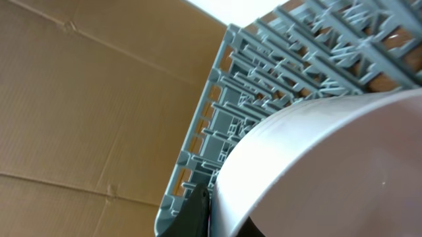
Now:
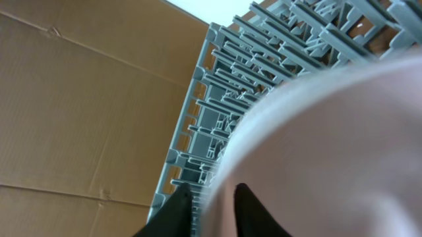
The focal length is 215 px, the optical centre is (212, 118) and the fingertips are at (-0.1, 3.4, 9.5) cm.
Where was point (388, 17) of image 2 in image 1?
out of view
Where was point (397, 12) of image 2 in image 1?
out of view
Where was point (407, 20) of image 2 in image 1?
out of view
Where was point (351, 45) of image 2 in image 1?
[390, 58]
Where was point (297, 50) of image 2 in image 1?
[325, 59]
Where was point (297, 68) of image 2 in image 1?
[321, 77]
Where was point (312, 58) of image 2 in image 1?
[340, 68]
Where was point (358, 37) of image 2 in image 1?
[394, 50]
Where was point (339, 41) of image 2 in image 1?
[379, 55]
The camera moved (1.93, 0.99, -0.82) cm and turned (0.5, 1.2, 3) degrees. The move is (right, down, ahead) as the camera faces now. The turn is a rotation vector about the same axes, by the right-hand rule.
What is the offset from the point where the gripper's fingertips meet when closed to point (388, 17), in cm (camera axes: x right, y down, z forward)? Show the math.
In image 1: out of view, so can't triangulate
Depth ≈ 21.5 cm
Right of the camera ≈ 17.8 cm
Down from the camera ≈ -10.3 cm
From the fingertips = (right, down, depth) − fingertips = (17.8, -10.3, 21.5) − (-0.1, 3.4, 9.5) = (17.9, -13.7, 12.0) cm
Is that point where the fingertips would close? no
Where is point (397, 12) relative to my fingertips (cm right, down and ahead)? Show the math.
In image 1: out of view, so can't triangulate
Depth ≈ 15.7 cm
Right of the camera ≈ 13.6 cm
Down from the camera ≈ -7.9 cm
From the fingertips = (right, down, depth) − fingertips = (13.6, -7.9, 15.7) − (-0.1, 3.4, 9.5) = (13.7, -11.3, 6.2) cm
Is that point where the fingertips would close? no
